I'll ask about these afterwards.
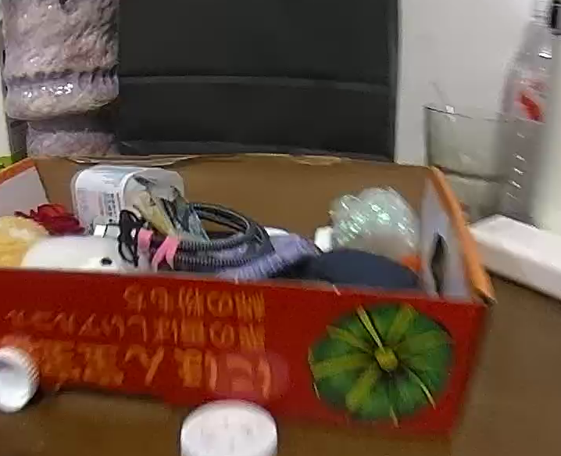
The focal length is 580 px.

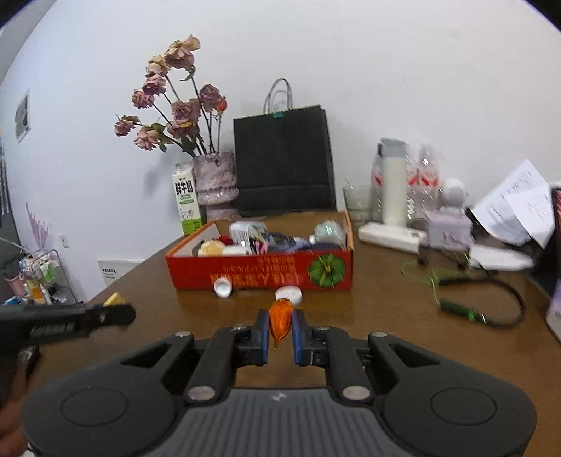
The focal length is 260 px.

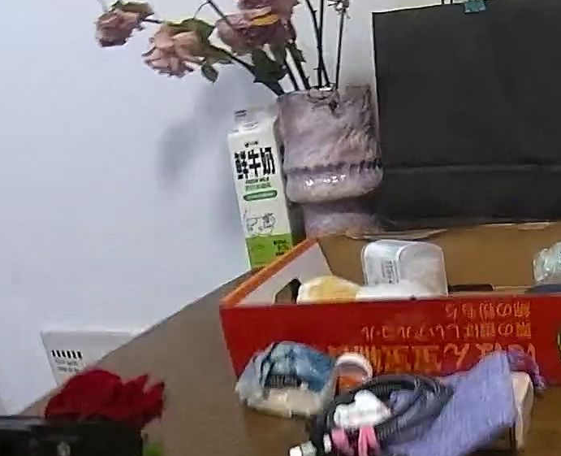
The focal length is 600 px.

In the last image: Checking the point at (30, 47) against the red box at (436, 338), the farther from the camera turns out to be the point at (30, 47).
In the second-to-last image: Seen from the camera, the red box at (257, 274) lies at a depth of 41.1cm.
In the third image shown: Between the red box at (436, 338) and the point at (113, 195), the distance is 87.4cm.
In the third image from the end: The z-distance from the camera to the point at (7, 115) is 58.4cm.
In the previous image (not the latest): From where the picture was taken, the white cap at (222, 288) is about 42.2cm away.
